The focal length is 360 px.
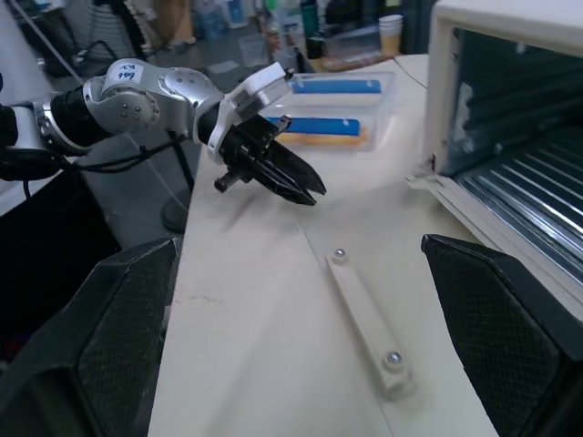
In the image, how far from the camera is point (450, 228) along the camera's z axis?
0.361 m

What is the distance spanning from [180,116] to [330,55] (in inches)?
37.14

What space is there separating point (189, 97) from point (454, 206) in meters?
0.280

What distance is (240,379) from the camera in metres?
0.277

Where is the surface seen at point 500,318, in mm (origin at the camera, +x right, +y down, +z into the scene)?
(42, 20, 69)

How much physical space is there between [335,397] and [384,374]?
38 millimetres

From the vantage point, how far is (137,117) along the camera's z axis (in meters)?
0.369

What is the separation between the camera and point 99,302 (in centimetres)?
6.6

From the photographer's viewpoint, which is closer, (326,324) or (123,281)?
(123,281)

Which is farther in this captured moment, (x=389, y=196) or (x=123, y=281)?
(x=389, y=196)

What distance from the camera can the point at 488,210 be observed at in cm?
31.6

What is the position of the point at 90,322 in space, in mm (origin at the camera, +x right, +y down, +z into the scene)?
(-34, 18, 61)

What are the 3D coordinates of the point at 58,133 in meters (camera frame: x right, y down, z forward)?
(-0.242, -0.090, 0.378)

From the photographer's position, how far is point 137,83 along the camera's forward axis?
35.2 centimetres

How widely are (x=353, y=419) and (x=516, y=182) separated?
0.268 metres

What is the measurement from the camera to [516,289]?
67mm

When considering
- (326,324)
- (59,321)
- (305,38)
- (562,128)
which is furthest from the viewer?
(305,38)

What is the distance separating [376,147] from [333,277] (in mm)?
242

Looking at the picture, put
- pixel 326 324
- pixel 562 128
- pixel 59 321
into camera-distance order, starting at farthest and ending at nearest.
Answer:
pixel 562 128
pixel 326 324
pixel 59 321

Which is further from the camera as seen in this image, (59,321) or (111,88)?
(111,88)

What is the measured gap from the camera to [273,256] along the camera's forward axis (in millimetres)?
373

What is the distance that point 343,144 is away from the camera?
20.29 inches

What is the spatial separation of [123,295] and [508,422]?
0.078m
